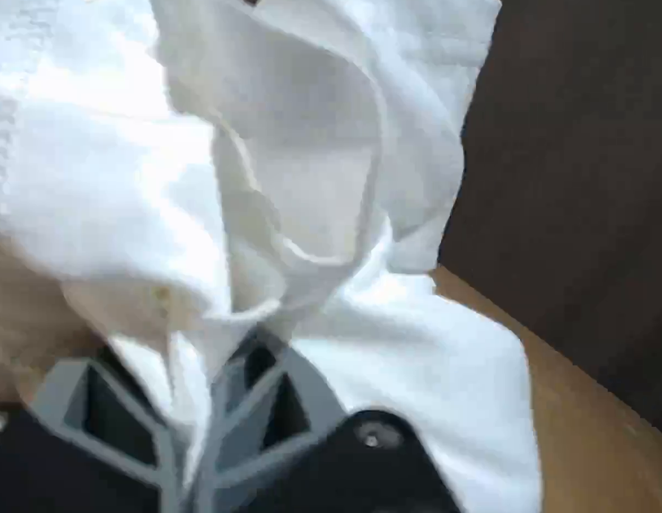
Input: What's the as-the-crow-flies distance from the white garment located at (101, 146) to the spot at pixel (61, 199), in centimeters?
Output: 1.3 centimeters.
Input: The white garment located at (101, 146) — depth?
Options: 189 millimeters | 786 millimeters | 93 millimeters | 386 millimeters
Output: 93 millimeters
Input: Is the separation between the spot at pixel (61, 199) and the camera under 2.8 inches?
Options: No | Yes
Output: No
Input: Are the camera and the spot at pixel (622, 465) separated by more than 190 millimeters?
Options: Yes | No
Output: Yes
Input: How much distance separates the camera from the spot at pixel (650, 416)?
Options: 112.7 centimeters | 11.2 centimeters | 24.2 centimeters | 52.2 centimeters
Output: 112.7 centimeters
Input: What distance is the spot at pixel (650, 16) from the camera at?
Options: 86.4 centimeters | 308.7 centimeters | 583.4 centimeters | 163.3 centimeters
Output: 86.4 centimeters
